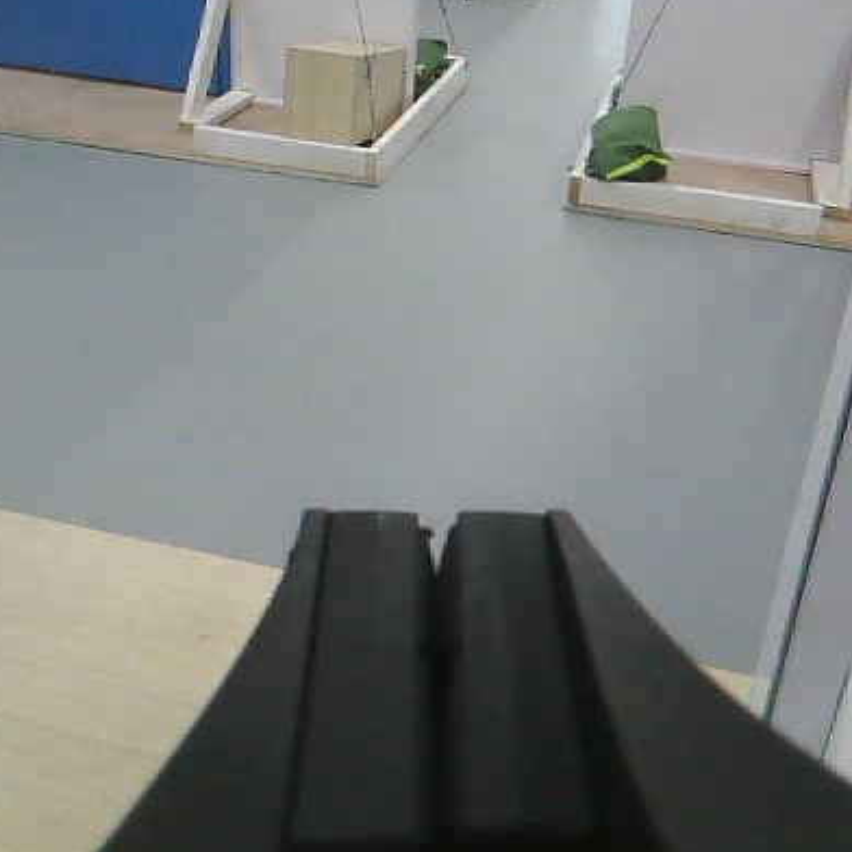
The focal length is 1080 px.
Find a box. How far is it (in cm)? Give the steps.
Location: (329, 90)
Edge pixels: (347, 42), (347, 144)
Span in the image = 144 - 42 = 102 px
Actual span: about 27.1 cm
Distance = focal length * actual span / span in the image = 1080 * 27.1 / 102 = 286.9 cm
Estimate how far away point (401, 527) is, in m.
0.108
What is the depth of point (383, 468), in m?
1.711
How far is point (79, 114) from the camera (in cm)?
322.5
